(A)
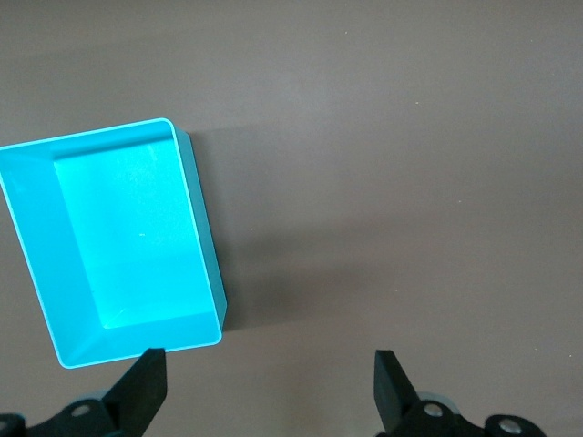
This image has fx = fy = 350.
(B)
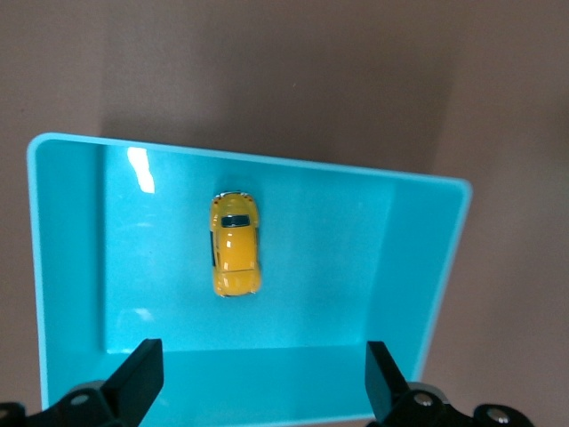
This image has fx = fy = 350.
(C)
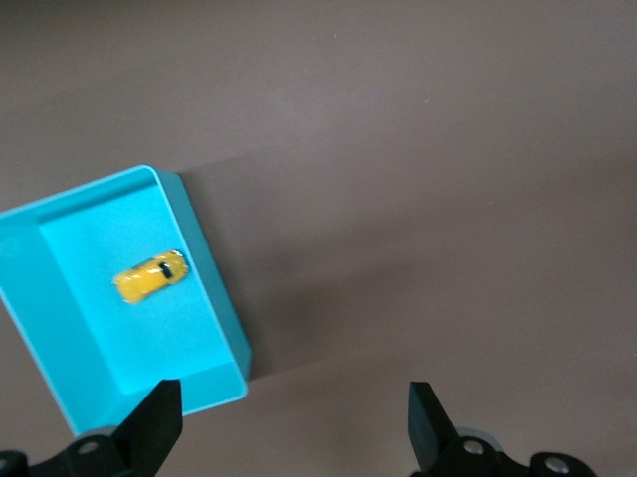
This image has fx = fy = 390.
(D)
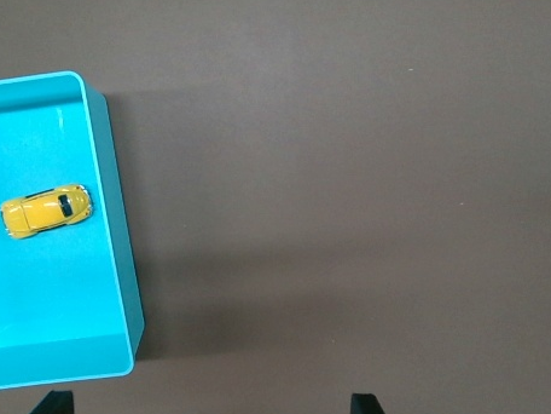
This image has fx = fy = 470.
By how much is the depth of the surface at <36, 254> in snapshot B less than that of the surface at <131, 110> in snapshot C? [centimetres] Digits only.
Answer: 30.2
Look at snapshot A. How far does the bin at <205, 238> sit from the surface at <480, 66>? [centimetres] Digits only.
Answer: 49.2
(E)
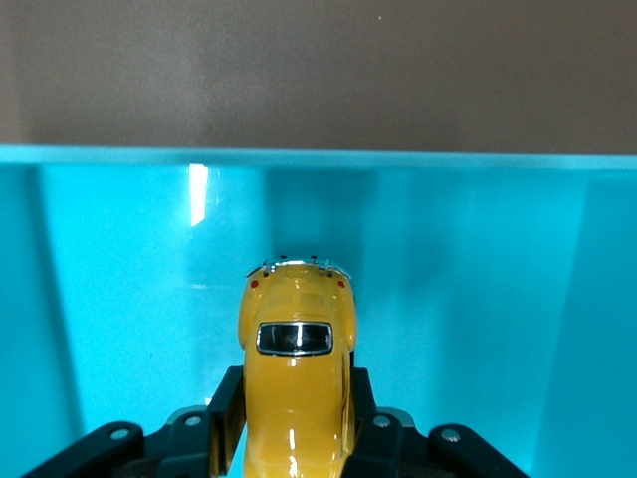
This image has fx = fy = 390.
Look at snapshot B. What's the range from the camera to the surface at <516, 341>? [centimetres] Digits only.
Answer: 50.2
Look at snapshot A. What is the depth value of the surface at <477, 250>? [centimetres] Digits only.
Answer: 58.9
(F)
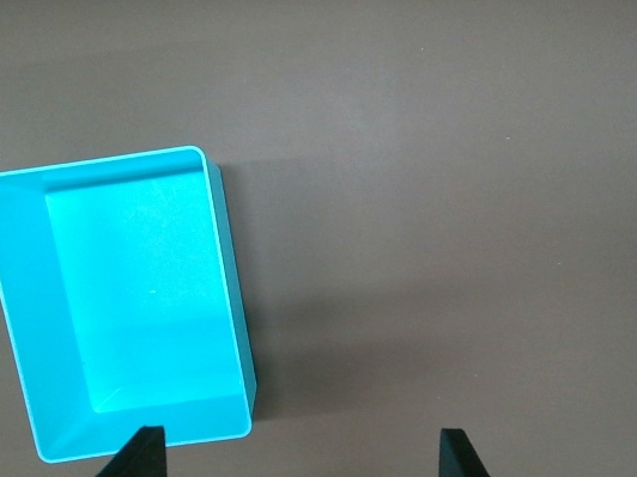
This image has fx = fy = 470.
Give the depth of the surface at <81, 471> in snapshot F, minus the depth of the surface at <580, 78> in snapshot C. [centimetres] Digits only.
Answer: 9.4
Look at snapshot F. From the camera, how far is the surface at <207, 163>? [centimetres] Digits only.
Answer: 48.1
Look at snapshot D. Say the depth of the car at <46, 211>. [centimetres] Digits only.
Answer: 51.9
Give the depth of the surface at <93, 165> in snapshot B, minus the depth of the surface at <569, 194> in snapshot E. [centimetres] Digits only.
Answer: 6.8
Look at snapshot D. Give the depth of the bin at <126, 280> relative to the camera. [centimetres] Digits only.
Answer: 51.8
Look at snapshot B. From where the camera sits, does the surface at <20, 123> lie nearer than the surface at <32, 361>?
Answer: yes
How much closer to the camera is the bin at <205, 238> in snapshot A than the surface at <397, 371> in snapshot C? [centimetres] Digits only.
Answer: 8.8
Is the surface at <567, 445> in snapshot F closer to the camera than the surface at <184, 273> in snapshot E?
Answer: no
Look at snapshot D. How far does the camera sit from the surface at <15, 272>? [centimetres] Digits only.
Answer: 56.6
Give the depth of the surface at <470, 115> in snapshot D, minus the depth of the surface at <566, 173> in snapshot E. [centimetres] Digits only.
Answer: 35.5
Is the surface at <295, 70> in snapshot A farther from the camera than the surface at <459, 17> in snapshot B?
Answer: yes
